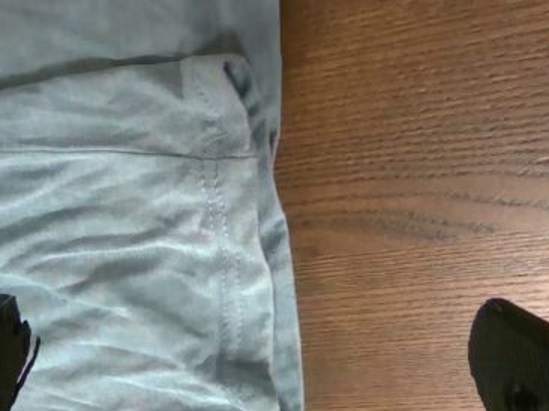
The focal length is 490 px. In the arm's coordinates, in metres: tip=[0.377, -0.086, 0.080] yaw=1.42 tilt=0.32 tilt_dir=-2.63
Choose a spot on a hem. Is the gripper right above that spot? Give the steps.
Hem: at (221, 206)
Spot straight below the gripper: (296, 196)
Gap right in the picture ≈ -0.027 m
Gap up in the picture ≈ -0.004 m
Picture right, in the arm's axes = (cos(yaw), sin(yaw)) = (cos(1.42), sin(1.42)) = (0.150, 0.989)
Picture up, in the arm's axes = (-sin(yaw), cos(yaw)) = (-0.989, 0.150)
Move = gap right × picture right + gap up × picture up = -0.027 × (0.150, 0.989) + (-0.004) × (-0.989, 0.150) = (0.000, -0.027) m
Target = tip + move = (0.377, -0.086) + (0.000, -0.027) = (0.377, -0.113) m
Length of the move = √(0.000² + (-0.027)²) = 0.027 m
Lined up (within 0.02 m)? 0.027 ≥ 0.02, so no
